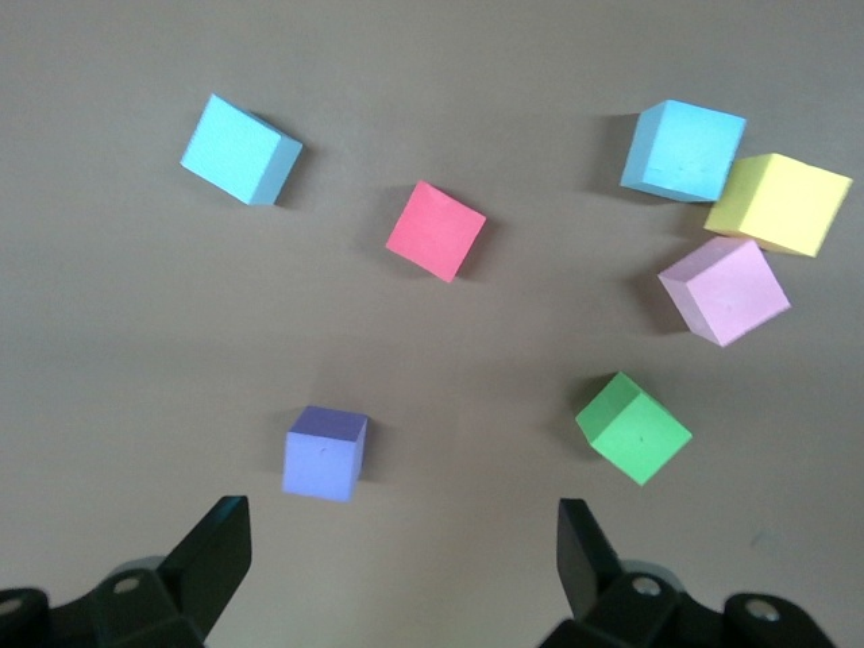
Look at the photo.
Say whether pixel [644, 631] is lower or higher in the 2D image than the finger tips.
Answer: Lower.
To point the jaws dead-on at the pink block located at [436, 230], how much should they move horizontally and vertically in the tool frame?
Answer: Right by 0.4 inches; up by 4.6 inches.
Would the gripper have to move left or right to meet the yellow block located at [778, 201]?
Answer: Right.
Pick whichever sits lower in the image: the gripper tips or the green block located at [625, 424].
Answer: The gripper tips.
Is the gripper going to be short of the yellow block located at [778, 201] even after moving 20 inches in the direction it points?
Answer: Nope.
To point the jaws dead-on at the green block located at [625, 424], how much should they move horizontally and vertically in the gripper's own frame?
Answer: Right by 6.6 inches; down by 1.6 inches.
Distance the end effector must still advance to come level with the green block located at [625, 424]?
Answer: 10.6 inches.
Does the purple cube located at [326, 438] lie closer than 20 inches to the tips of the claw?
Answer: Yep.
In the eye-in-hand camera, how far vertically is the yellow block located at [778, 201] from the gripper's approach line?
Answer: Up by 5.4 inches.
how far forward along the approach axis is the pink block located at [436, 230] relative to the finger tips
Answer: 9.9 inches.
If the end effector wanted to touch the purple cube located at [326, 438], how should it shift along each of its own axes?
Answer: Left by 3.4 inches; down by 2.2 inches; forward by 11.2 inches.
